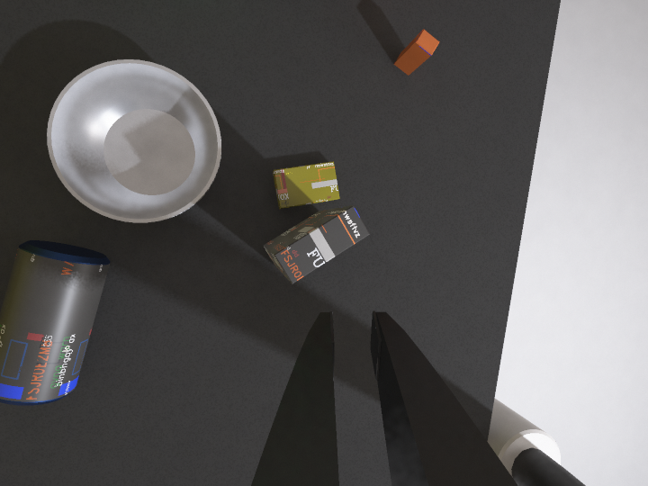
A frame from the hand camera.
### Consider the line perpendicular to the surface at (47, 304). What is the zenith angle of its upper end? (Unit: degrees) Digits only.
13

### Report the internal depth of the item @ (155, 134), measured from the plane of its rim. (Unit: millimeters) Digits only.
47

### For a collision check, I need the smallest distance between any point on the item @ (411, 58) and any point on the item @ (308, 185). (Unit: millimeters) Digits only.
128

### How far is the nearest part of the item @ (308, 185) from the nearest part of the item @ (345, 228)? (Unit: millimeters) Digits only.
9

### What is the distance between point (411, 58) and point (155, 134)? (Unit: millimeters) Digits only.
262

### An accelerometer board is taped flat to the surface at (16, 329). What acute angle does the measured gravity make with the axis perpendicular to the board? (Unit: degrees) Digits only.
14

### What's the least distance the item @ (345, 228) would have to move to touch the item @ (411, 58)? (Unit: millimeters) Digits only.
177

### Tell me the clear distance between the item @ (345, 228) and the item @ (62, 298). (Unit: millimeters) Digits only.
135

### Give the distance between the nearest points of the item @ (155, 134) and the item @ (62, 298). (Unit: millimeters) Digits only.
36

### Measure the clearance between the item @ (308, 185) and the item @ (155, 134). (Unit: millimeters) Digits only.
54

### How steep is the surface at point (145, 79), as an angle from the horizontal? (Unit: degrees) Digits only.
67

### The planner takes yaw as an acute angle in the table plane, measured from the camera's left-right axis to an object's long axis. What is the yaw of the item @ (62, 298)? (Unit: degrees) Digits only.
75

